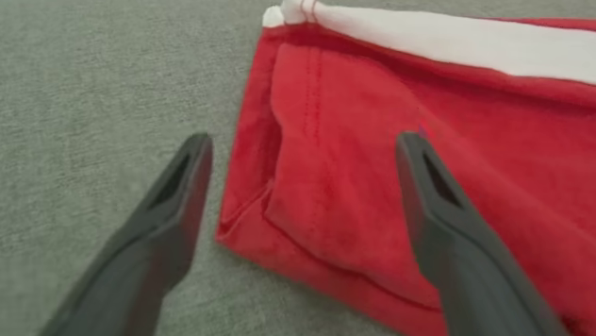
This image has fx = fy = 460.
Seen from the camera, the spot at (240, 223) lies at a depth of 13.5 cm.
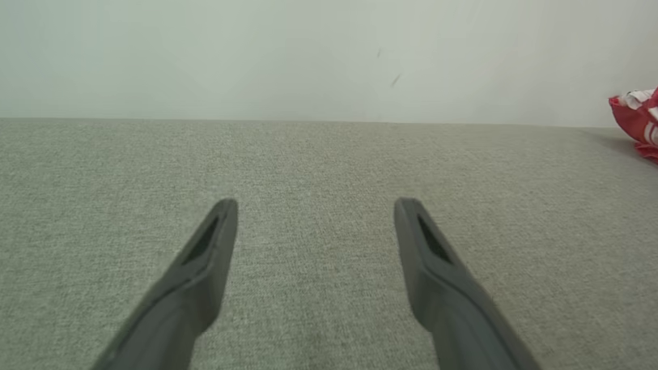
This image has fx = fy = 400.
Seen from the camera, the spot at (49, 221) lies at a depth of 18.8 cm.
